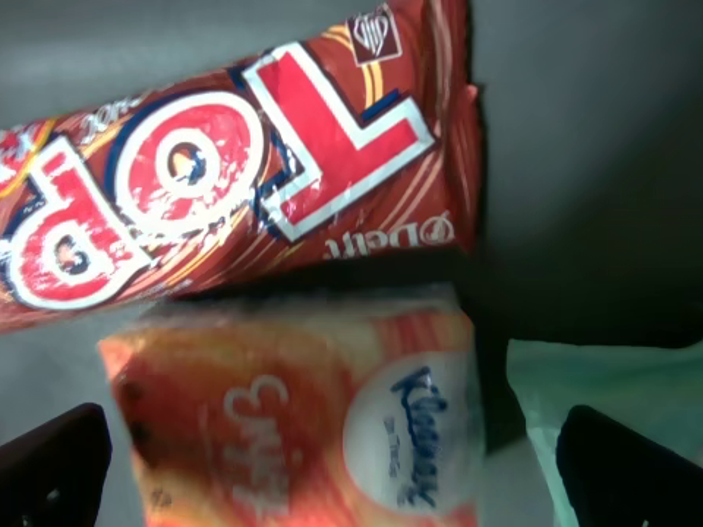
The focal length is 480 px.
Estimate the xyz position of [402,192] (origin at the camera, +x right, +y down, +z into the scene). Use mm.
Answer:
(9, -13, 88)

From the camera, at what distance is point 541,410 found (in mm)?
98

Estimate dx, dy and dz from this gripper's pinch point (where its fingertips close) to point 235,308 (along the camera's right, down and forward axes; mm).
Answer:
(-19, -24, 5)

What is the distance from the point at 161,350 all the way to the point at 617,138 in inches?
3.93

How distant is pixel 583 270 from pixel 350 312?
53 millimetres

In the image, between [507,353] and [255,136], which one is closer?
[255,136]

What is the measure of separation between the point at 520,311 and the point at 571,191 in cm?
2.8

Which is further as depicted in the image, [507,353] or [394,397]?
[507,353]

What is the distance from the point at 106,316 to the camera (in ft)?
0.389

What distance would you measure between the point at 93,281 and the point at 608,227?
10.9 cm

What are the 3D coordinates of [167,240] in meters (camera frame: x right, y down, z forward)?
(-0.036, -0.004, 0.092)

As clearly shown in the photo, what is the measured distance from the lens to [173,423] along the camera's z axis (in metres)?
0.091

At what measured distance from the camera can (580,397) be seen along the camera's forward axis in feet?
0.321

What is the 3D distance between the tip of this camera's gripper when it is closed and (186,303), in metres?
0.042

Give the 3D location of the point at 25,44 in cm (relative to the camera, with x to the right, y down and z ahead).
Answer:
(-7.3, -4.9, 10.2)

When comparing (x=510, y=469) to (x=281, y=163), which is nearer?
(x=281, y=163)

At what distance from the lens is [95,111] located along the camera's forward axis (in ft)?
0.298

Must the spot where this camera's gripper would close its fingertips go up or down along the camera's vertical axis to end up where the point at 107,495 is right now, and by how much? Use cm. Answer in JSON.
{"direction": "down", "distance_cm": 3.3}

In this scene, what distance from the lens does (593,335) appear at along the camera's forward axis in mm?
110

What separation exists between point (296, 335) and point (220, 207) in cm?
2.8

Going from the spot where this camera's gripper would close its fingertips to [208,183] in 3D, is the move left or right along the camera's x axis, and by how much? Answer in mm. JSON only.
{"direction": "left", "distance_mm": 21}

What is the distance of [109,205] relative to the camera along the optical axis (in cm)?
9.1

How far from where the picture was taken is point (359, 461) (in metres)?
0.090

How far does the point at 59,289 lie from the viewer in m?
0.098

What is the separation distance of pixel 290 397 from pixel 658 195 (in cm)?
8.5
